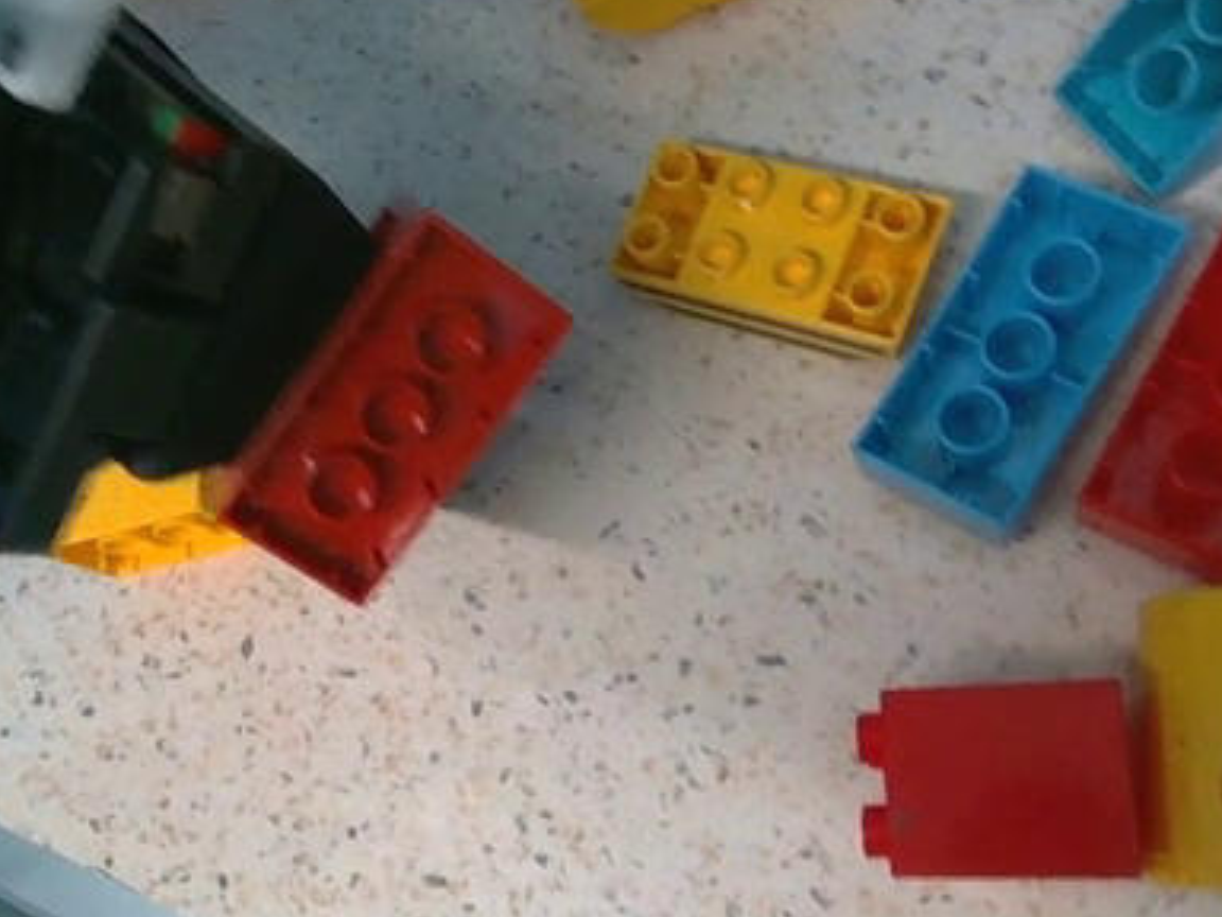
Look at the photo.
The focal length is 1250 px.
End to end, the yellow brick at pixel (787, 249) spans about 62 mm.
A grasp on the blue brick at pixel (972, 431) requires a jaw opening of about 32 mm.
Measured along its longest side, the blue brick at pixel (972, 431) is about 65 mm.
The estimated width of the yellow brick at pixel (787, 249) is 34 mm.
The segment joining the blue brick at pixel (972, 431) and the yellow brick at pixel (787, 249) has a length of 51 mm.
